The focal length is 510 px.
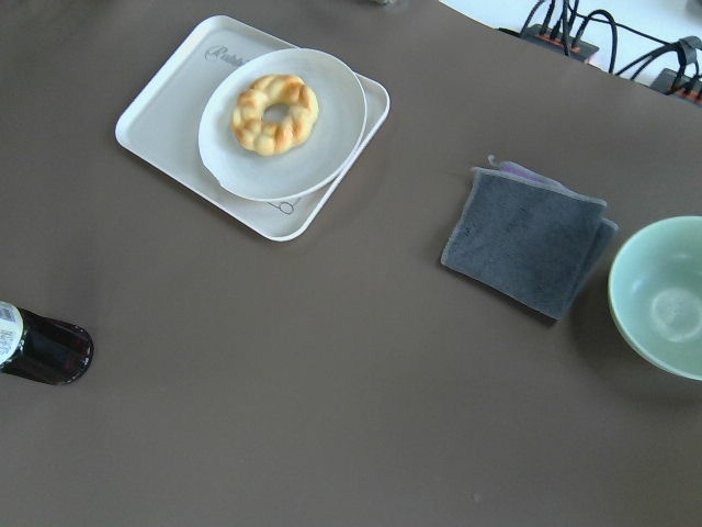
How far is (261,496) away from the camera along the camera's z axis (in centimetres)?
46.4

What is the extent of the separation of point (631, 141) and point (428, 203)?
0.211m

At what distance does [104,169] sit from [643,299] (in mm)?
619

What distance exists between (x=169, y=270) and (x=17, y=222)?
0.239 m

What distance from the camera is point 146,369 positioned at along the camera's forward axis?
0.533m

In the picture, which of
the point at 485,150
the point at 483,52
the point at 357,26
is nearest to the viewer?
the point at 485,150

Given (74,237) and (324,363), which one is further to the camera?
(74,237)

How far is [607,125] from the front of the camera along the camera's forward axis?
52.1cm

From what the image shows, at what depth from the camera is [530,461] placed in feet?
1.410

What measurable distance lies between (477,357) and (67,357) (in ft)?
1.338

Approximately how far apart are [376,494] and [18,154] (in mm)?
634

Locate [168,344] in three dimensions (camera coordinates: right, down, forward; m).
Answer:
(-0.195, 0.087, 0.538)

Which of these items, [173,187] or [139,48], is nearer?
[173,187]

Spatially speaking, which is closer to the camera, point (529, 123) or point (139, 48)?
point (529, 123)

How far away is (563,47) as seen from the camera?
0.635 metres

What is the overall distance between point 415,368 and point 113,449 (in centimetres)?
31.4

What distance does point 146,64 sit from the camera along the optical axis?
692mm

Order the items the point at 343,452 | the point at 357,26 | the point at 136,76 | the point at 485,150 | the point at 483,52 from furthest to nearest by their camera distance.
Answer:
the point at 136,76
the point at 357,26
the point at 483,52
the point at 485,150
the point at 343,452

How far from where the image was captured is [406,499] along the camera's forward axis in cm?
43.9

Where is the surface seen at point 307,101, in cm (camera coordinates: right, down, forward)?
(-5.1, -18.2, 57.5)

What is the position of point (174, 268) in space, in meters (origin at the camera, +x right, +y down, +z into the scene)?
(-0.199, 0.007, 0.569)

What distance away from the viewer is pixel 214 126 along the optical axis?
61.0 centimetres

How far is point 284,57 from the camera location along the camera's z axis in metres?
0.611
